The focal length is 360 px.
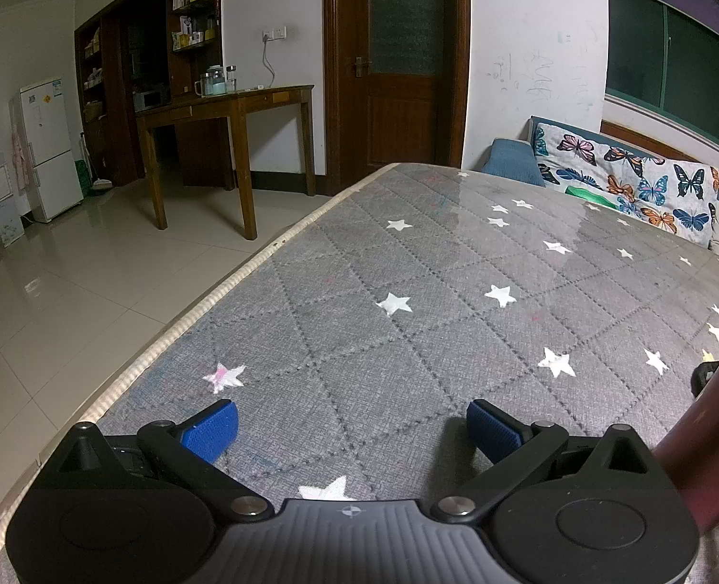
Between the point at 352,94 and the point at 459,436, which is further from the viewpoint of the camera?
the point at 352,94

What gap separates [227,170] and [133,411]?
9.041 feet

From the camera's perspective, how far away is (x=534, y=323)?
8.33 inches

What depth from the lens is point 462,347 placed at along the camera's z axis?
194 mm

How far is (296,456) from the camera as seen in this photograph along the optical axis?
0.137 meters

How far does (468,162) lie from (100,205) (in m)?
3.282

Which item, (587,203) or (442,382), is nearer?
(442,382)

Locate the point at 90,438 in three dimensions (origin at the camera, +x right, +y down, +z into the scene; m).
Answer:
(-0.072, 0.038, 0.068)

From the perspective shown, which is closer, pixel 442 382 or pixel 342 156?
pixel 442 382

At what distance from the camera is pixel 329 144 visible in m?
2.223

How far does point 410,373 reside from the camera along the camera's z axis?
0.177 meters

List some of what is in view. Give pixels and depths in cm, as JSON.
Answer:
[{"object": "butterfly cushion", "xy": [628, 176], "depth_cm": 133.5}, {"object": "grey star-patterned table", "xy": [399, 277], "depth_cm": 25.4}, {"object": "brown door", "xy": [399, 76], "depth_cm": 203.5}, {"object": "wooden side table", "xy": [226, 109], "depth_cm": 145.0}, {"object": "tiled floor", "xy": [64, 286], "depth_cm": 154.3}]

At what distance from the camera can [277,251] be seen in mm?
287

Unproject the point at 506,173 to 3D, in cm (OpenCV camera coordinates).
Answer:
(52.0, -42.6, 113.8)

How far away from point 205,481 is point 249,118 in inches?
106.24

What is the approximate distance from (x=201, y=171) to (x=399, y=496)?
312.4 cm

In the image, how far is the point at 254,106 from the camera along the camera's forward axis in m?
1.552

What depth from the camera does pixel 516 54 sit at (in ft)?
4.890
